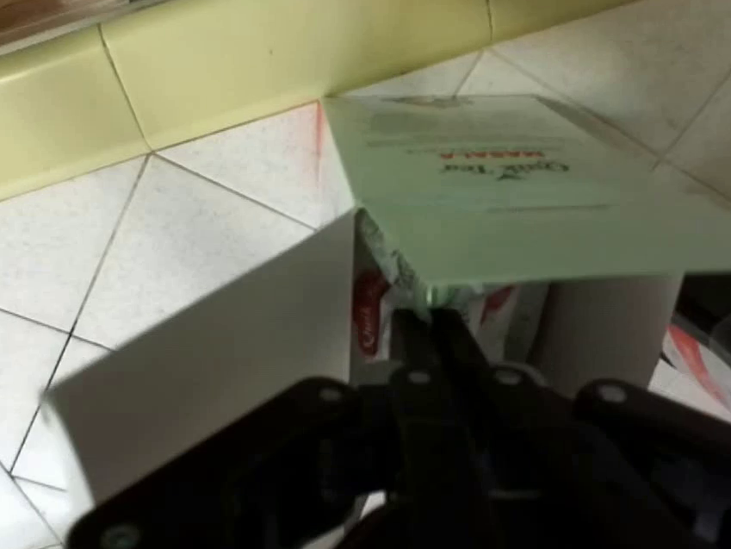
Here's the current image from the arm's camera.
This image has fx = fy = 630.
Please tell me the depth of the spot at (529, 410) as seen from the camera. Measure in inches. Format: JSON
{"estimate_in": 4.6}
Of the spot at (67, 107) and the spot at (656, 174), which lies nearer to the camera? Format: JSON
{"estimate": "spot at (67, 107)"}
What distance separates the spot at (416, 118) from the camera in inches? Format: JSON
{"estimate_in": 9.9}
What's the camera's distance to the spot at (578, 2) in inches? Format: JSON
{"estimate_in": 11.0}
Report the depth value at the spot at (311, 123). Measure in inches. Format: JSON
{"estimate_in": 11.1}
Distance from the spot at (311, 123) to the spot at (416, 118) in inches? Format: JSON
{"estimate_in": 2.1}
